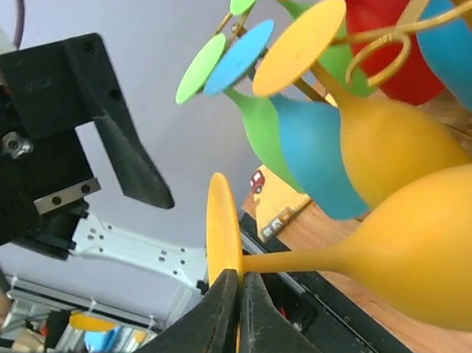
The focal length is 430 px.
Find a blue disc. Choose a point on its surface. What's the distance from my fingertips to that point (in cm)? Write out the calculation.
Where the fingertips would meet: pixel (241, 281), depth ≈ 14.9 cm
Blue disc: pixel (242, 56), depth ≈ 32.7 cm
Ahead = object depth - fingertip depth = 32.7 - 14.9 = 17.8 cm
Right of the fingertips ≈ -0.7 cm
Down from the fingertips ≈ -14.8 cm
Total distance = √(ahead² + right² + down²) = √(17.8² + (-0.7)² + (-14.8)²) = 23.2 cm
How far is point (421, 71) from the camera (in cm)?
37.5
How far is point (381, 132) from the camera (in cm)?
28.3
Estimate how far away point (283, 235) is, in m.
0.782
